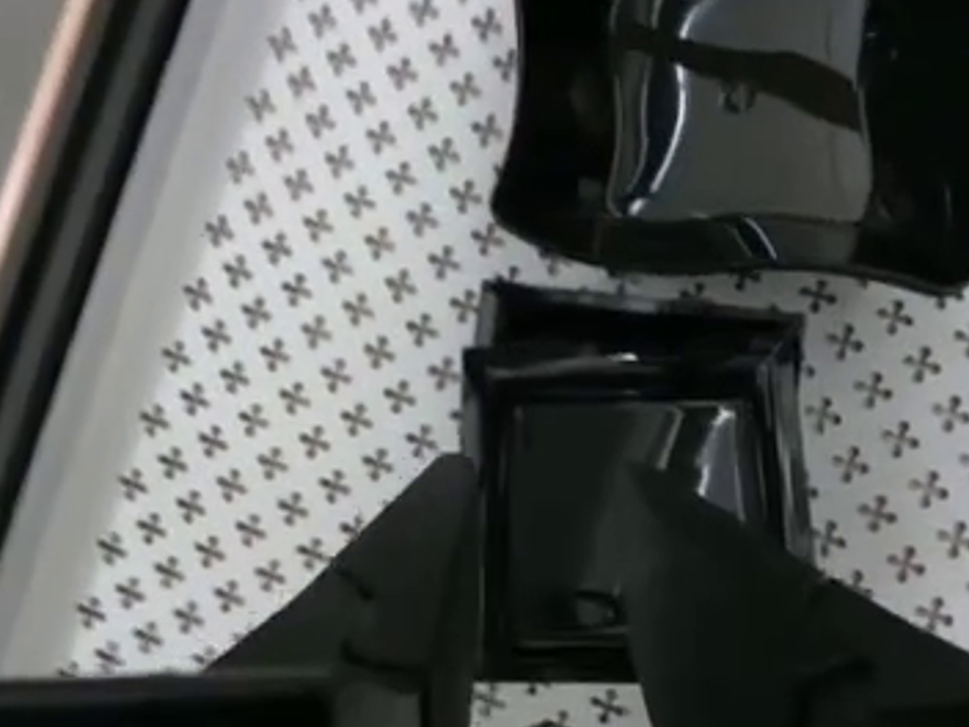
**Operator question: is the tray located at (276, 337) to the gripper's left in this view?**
yes

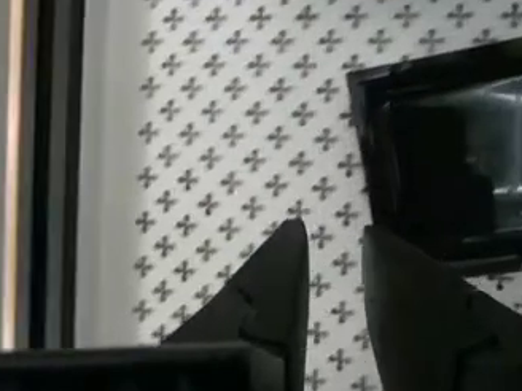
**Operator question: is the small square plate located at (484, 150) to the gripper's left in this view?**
no

